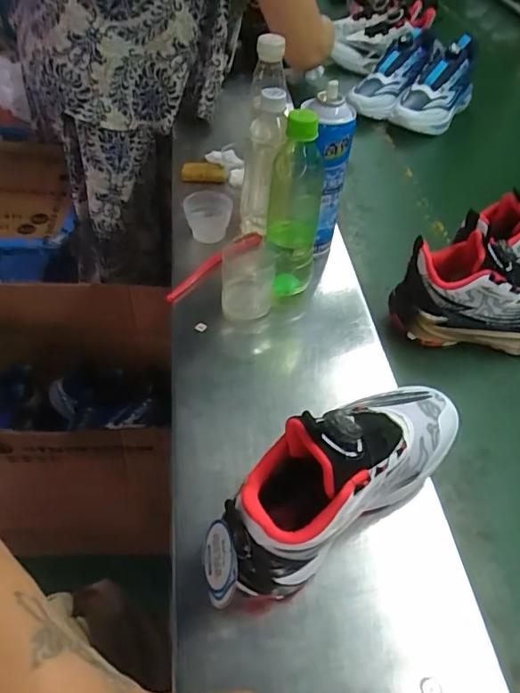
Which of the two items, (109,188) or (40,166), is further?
(40,166)

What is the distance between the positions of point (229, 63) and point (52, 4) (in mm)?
357

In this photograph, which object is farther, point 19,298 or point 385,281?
point 19,298

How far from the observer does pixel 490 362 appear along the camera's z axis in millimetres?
616

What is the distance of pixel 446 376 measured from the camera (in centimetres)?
58.6

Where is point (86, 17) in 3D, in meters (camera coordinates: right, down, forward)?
(-0.275, -0.523, 0.815)

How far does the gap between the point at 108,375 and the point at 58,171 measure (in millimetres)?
455

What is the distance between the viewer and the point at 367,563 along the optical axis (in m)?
0.416

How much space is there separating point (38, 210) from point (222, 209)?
0.537m

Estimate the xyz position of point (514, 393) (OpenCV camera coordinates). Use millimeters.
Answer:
(288, 53, 582)

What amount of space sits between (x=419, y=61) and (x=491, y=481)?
86.1 cm

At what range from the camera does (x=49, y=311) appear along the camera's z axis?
40.78 inches

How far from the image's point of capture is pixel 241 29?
1022mm

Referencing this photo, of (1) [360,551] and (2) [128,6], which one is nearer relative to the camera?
(1) [360,551]

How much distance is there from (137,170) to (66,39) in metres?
0.243

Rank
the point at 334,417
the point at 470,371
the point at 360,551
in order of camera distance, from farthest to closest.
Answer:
the point at 470,371 → the point at 360,551 → the point at 334,417

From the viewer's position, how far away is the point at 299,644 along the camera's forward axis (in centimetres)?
37.9

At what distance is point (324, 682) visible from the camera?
0.364 meters

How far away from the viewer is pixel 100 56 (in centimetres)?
84.2

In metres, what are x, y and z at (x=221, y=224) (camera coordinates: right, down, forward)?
(-0.053, -0.166, 0.699)

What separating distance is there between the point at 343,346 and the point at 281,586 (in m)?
0.726

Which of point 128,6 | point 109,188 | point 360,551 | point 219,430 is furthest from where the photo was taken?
point 109,188

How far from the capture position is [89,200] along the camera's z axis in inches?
38.91
